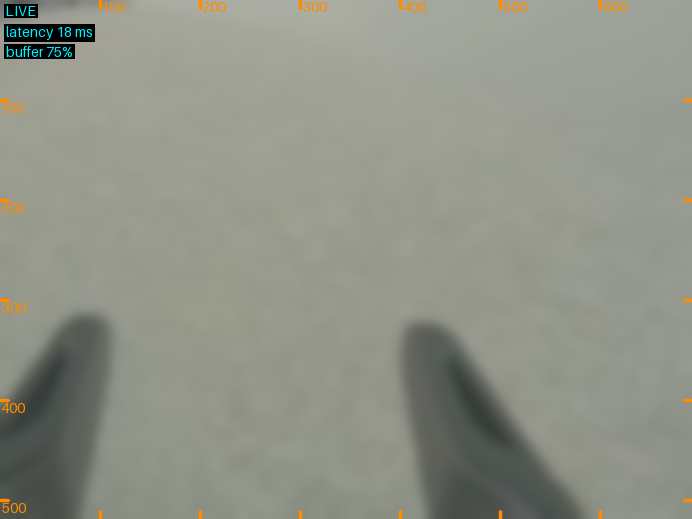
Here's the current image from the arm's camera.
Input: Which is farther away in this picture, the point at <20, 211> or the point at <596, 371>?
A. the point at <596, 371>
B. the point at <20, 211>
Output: B.
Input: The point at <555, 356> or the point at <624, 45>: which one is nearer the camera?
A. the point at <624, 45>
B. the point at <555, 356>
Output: B.
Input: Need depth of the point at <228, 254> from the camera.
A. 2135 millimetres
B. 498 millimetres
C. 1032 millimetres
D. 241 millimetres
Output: D.
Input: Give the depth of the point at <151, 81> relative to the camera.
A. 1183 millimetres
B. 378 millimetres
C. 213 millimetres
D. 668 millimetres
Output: B.
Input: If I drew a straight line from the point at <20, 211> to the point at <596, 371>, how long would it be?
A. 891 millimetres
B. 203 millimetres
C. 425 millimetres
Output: B.
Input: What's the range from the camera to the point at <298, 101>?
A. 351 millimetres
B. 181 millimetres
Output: A.
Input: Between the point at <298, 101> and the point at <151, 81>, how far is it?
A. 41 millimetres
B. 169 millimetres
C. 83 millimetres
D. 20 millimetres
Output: C.
